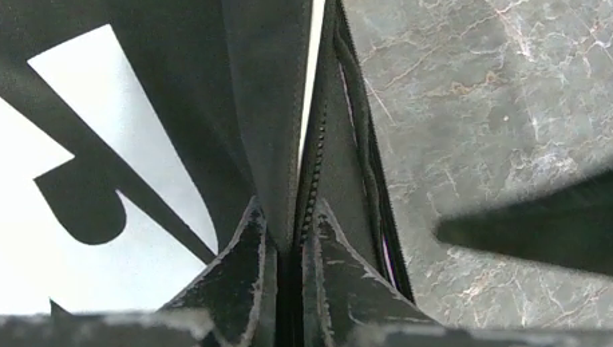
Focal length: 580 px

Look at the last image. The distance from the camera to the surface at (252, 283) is 9.2 cm.
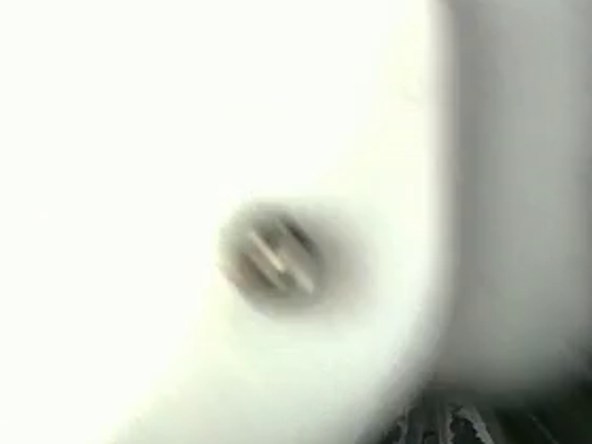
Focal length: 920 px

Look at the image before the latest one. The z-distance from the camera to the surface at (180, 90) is 21.9 cm.
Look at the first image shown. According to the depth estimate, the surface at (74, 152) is 20.6 cm from the camera.
